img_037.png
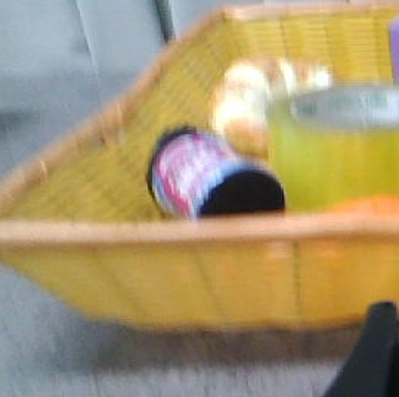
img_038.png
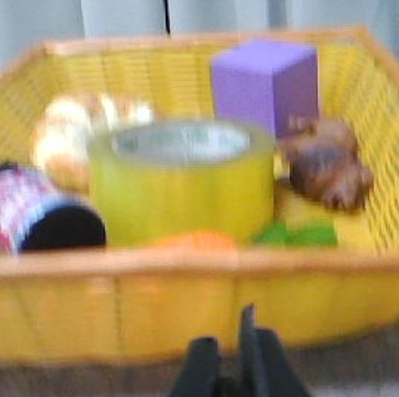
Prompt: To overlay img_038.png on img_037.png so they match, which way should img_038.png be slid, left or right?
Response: Right.

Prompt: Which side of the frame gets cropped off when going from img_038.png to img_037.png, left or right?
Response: Right.

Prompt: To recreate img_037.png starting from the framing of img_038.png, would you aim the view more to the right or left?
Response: Left.

